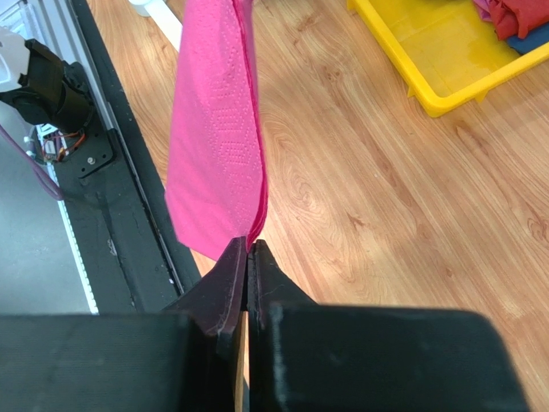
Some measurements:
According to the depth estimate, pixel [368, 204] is 44 cm from the camera.
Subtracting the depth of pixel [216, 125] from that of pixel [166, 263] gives 35 cm.
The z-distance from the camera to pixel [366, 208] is 44 cm.
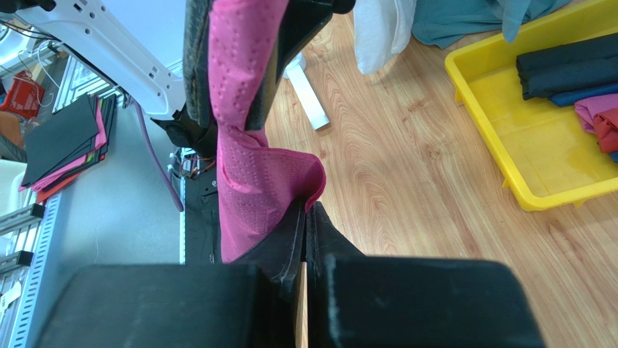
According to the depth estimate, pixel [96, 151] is 72 cm from the camera.
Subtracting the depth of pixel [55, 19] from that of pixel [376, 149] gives 17 cm.
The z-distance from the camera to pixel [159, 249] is 55 cm.
